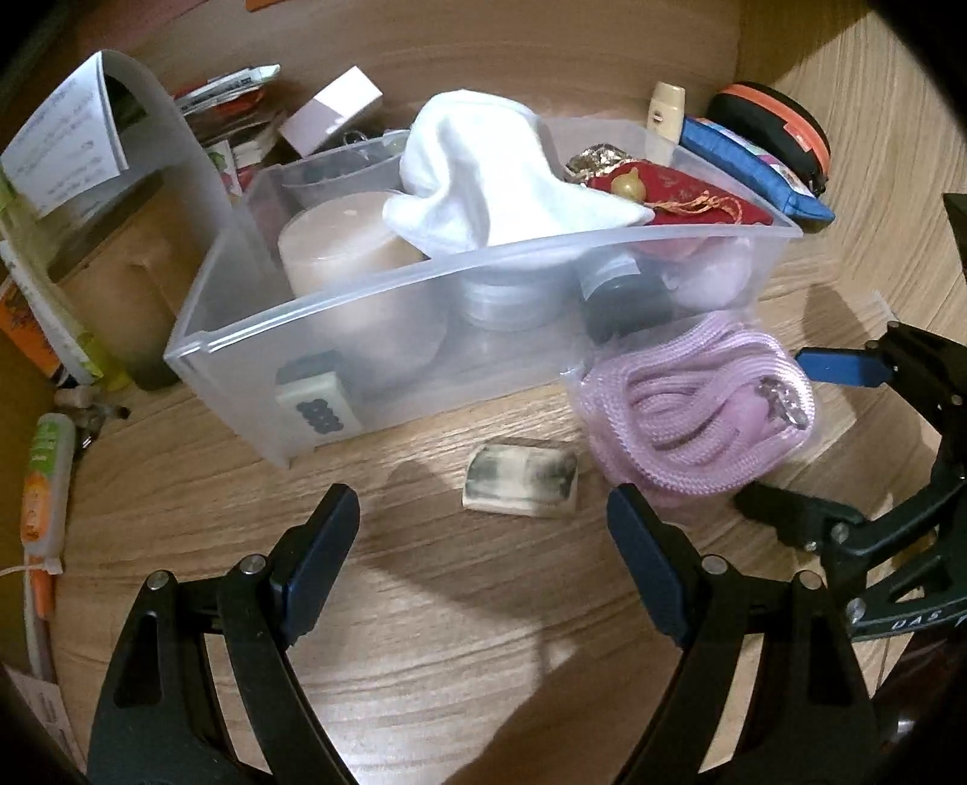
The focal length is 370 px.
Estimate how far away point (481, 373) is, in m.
0.14
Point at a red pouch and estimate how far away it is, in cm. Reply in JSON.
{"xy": [683, 194], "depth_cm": 13.5}
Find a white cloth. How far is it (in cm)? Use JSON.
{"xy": [484, 182], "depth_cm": 11.2}
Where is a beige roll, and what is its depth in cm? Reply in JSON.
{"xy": [339, 248], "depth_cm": 10.9}
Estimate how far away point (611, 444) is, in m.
0.12
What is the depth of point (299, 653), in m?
0.10
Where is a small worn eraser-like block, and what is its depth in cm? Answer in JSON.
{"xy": [523, 477], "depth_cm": 12.4}
